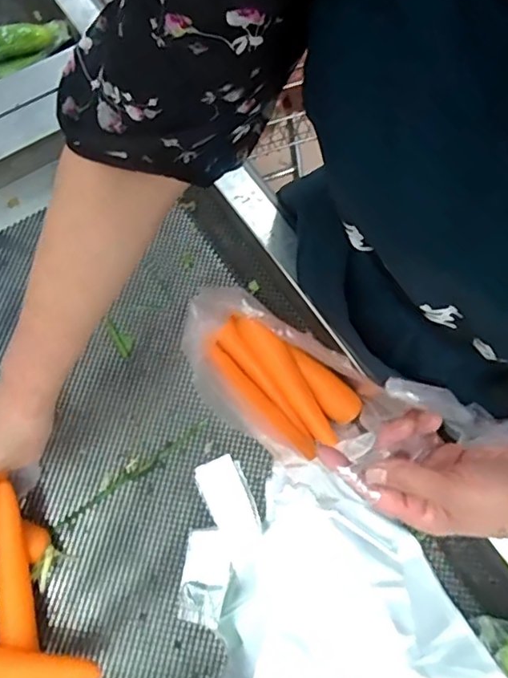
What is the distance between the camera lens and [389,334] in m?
0.454

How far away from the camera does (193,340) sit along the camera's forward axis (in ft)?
1.748

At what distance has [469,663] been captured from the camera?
583 millimetres

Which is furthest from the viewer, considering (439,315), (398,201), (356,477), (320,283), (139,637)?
(139,637)

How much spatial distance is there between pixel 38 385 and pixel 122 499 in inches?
8.23

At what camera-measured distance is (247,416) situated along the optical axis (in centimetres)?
60.8

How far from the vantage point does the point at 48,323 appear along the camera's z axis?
1.377ft

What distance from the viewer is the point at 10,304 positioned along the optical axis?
0.662 m

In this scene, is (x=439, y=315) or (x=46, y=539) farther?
(x=46, y=539)

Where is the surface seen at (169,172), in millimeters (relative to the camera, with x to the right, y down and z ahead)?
(-58, -115, 373)

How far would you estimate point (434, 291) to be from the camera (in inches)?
12.88

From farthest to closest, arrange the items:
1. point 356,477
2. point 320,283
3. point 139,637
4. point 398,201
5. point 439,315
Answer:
point 139,637, point 320,283, point 356,477, point 439,315, point 398,201

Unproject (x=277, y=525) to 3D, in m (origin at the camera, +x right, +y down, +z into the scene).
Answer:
(0.020, 0.182, 0.618)

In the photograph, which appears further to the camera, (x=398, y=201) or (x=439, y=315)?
(x=439, y=315)

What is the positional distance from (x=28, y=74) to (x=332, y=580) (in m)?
0.685

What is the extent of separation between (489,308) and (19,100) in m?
0.617

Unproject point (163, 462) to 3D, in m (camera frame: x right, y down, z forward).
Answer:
(-0.101, 0.130, 0.633)

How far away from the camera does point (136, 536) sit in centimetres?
61.4

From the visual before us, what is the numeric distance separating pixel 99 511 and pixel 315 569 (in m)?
0.220

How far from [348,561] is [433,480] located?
21.4 centimetres

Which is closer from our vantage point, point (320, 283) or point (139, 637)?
point (320, 283)

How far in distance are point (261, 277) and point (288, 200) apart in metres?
0.112

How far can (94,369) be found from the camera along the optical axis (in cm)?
64.2
